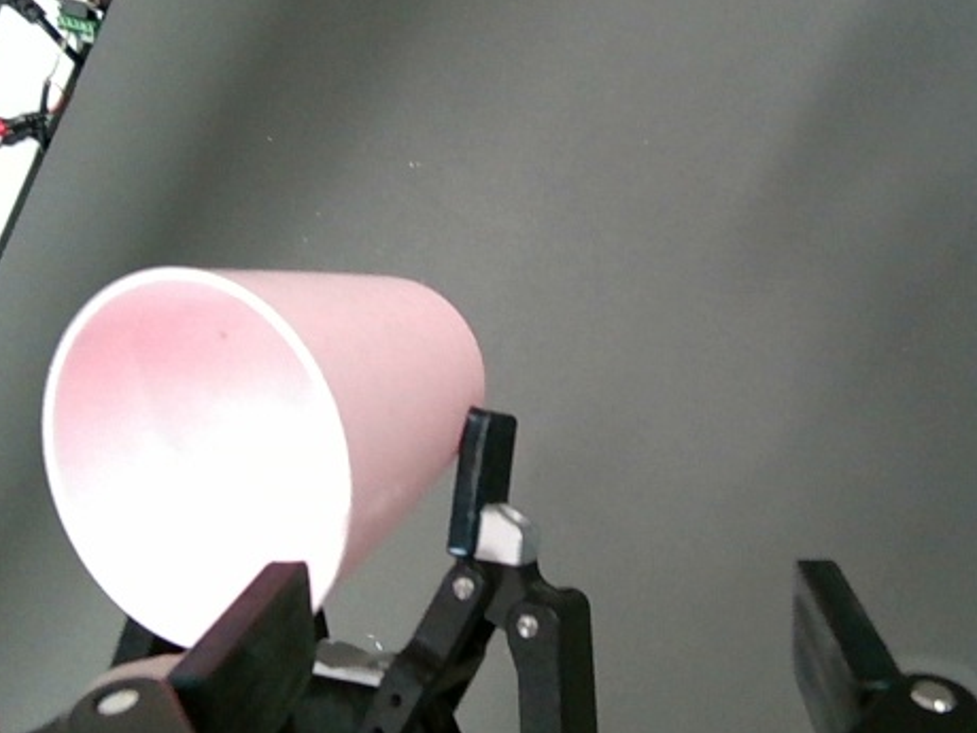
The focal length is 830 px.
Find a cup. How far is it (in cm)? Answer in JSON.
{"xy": [270, 413], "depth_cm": 20.7}
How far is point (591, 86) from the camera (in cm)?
52.6
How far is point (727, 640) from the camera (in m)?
0.603
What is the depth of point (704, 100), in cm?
51.6
